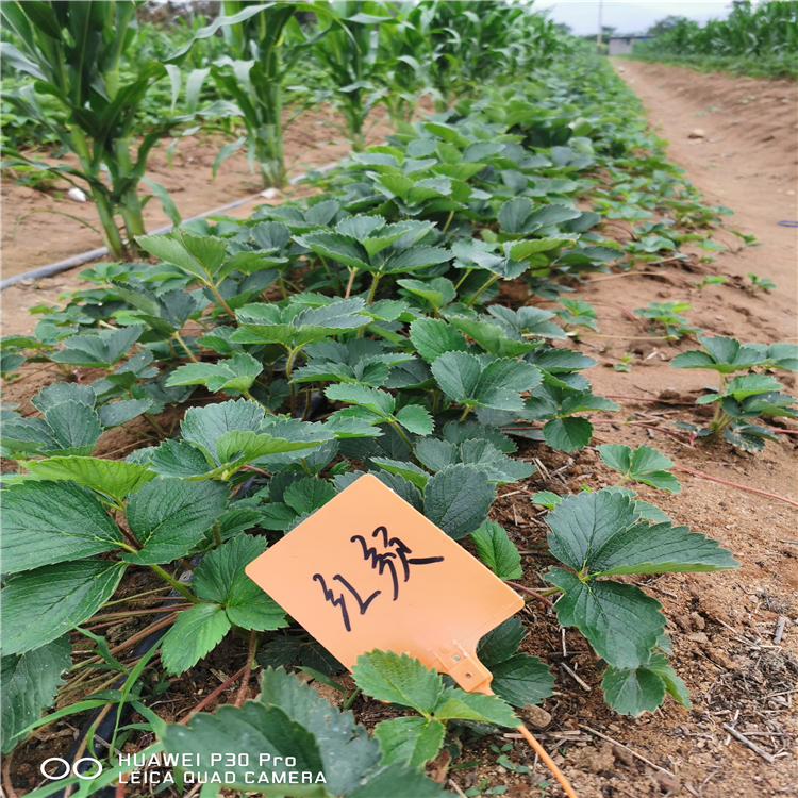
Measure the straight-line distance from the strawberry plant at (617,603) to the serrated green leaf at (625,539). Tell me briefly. Estimated: 26 millimetres.
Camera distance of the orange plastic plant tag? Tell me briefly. Looks like 307 millimetres.
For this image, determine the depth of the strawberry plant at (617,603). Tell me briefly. Maybe 298 millimetres.
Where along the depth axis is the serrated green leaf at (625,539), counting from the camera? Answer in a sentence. Its depth is about 310 millimetres.
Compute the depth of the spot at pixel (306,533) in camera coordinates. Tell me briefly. Maybe 311 millimetres.
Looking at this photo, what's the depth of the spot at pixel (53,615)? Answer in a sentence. That's 284 millimetres.
